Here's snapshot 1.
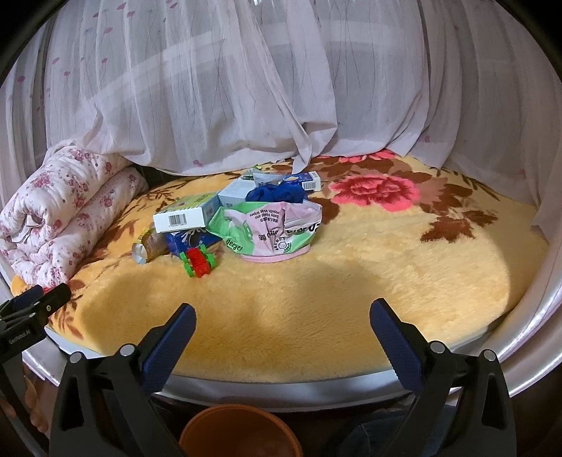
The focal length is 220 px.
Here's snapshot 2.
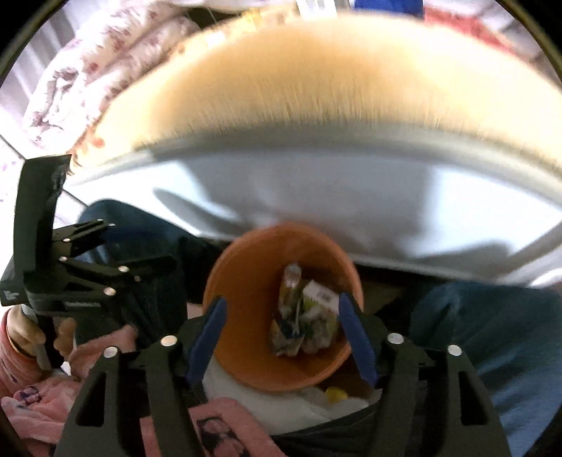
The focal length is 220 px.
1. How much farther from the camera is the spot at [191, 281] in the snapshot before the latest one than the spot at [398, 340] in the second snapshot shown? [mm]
187 mm
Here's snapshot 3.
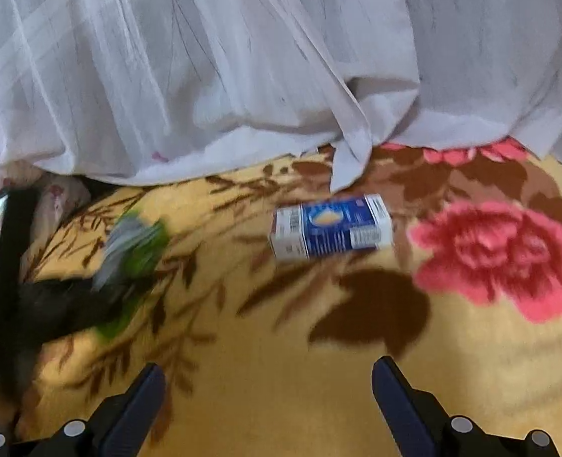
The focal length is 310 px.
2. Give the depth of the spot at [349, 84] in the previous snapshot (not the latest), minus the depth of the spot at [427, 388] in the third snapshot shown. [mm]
-76 mm
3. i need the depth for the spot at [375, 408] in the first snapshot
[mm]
385 mm
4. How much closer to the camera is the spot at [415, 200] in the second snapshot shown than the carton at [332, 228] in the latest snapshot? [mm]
83 mm
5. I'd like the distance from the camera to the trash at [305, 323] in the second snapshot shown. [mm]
413 mm
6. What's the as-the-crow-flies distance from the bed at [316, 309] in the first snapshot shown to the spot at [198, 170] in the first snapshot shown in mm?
650 mm
